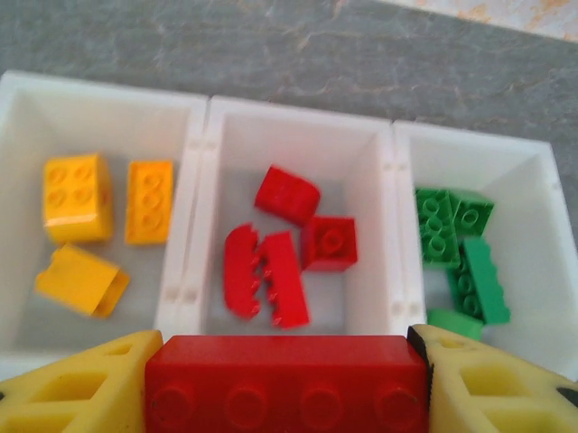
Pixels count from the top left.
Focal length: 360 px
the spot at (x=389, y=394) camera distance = 60 mm
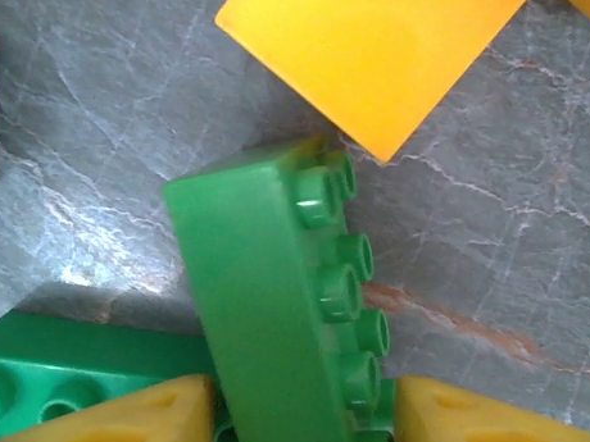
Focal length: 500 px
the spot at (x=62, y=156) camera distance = 105 mm
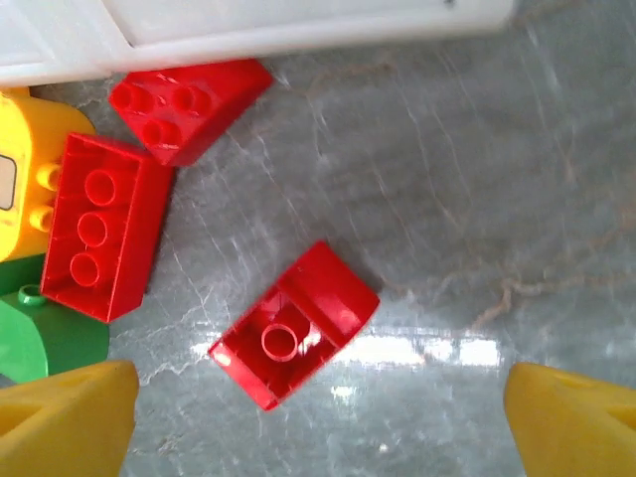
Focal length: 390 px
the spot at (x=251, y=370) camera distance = 136 mm
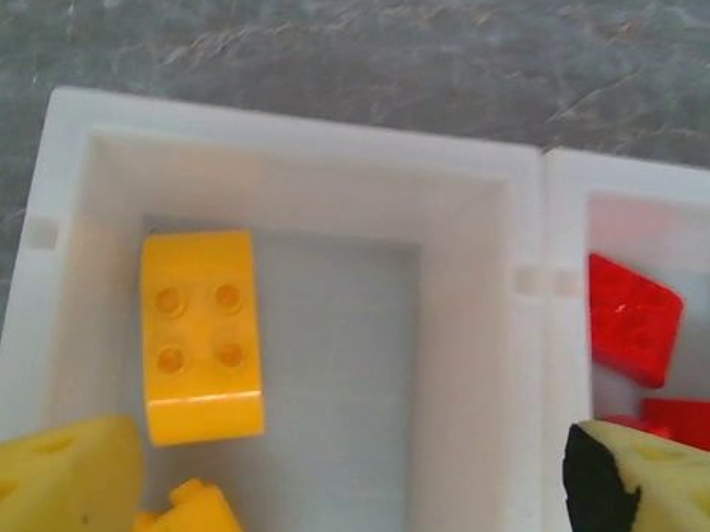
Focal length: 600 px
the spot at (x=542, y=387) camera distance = 141 mm
